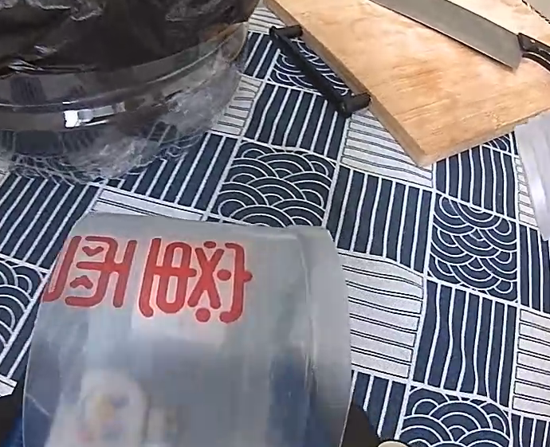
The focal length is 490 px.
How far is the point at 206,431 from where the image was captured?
0.256 ft

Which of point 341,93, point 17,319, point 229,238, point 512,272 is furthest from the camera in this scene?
point 341,93

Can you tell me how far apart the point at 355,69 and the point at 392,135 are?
69 millimetres

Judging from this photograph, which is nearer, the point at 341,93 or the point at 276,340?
the point at 276,340

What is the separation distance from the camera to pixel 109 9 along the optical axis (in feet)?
0.595

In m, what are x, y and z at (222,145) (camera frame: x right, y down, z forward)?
(-0.037, -0.057, 0.357)

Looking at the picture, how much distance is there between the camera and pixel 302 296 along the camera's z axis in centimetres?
8.8

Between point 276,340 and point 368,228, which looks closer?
point 276,340

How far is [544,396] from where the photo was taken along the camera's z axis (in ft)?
0.899

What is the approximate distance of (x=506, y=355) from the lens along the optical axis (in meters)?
0.287

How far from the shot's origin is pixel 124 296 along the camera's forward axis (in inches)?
3.22

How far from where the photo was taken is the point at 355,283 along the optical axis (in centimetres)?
30.4

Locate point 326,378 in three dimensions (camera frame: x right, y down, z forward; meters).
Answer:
(0.010, 0.027, 0.085)

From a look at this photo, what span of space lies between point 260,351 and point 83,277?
0.034 meters

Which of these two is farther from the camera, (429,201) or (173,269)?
(429,201)

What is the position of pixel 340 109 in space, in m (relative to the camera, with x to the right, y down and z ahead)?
(0.055, -0.091, 0.389)

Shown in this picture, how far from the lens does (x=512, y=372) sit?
281 mm

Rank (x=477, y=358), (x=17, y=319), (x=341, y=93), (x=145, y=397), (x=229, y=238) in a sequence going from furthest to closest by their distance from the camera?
(x=341, y=93) > (x=477, y=358) > (x=17, y=319) > (x=229, y=238) > (x=145, y=397)

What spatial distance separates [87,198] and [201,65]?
0.129 m

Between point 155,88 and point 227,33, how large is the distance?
0.050 m

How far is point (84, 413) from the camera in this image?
7.5 centimetres

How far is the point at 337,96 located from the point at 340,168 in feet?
0.233

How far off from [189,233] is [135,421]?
0.125 ft
